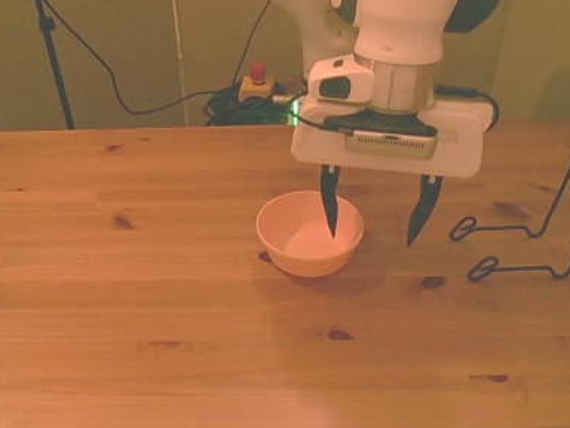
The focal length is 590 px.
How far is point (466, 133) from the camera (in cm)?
59.4
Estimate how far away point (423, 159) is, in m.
0.616
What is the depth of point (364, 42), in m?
0.569
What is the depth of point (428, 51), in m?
0.554
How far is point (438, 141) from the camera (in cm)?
60.5
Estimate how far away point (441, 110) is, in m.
0.591
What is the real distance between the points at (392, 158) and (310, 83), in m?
0.120
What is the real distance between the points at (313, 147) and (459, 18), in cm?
20.5
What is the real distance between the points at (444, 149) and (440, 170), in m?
0.024
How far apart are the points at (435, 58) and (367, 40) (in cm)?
6.7
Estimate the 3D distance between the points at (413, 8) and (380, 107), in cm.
9.9
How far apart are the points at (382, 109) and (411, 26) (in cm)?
8.4
